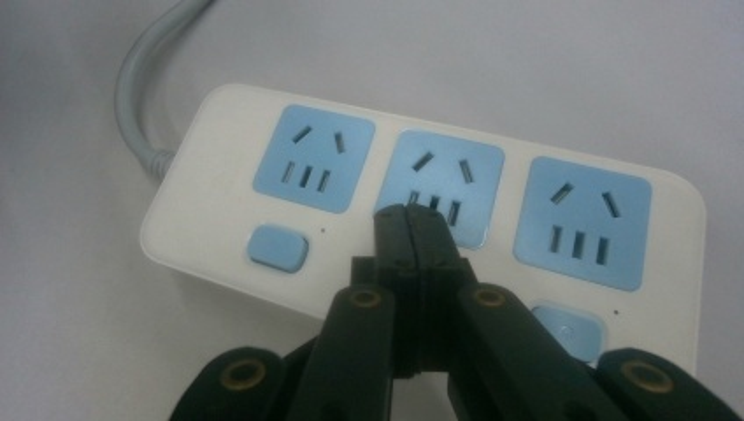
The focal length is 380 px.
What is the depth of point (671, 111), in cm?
14.4
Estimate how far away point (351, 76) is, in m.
0.168
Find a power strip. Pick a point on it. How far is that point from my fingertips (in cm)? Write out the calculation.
Where the fingertips would meet: at (401, 239), depth ≈ 11.2 cm
Power strip: at (578, 225), depth ≈ 10.7 cm
Ahead = object depth - fingertip depth = 10.7 - 11.2 = -0.5 cm
Right of the fingertips ≈ 4.9 cm
Down from the fingertips ≈ -0.4 cm
Total distance = sqrt(ahead^2 + right^2 + down^2) = sqrt((-0.5)^2 + 4.9^2 + (-0.4)^2) = 4.9 cm
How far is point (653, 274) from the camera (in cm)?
10.0
